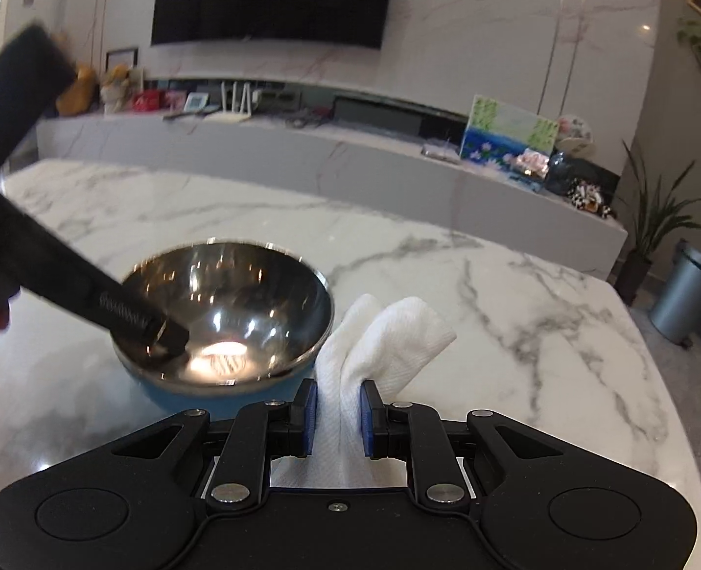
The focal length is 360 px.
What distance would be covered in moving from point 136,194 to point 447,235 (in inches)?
17.48

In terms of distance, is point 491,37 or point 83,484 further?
point 491,37

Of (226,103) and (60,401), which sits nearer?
(60,401)

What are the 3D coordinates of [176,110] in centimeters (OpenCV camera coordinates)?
(-86.9, -89.2, 155.5)

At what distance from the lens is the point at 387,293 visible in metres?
0.346

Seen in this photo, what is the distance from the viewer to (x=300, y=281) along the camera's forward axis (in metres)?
0.205

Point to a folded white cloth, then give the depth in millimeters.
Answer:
[380,343], 148 millimeters

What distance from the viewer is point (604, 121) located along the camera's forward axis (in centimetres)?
119.3

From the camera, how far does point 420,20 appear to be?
120.0cm

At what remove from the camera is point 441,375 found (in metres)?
0.267

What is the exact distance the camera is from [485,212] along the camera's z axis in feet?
4.351

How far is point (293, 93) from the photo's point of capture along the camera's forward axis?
4.922 feet

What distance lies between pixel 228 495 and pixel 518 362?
0.967 ft

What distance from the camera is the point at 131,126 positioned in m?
1.447

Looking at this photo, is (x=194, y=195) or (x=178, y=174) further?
(x=178, y=174)

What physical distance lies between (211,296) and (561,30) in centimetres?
167.3

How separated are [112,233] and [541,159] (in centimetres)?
149.4

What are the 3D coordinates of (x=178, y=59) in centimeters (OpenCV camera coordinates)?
(-86.8, -117.3, 147.2)
